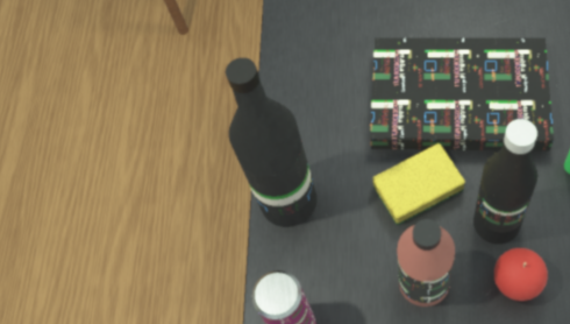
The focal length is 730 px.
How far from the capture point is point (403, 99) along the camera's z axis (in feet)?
3.195

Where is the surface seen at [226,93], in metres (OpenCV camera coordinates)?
(-0.144, -0.169, 1.835)

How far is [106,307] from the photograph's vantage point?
162.4 cm

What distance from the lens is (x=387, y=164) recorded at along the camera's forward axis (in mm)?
965

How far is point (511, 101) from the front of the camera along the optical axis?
3.106ft

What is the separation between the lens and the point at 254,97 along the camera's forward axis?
71.8cm

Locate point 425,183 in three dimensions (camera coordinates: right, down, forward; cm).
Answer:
(17.9, 2.7, 91.5)

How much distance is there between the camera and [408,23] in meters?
1.065

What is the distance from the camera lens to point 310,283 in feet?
2.973

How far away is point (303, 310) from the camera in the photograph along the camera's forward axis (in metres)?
0.786
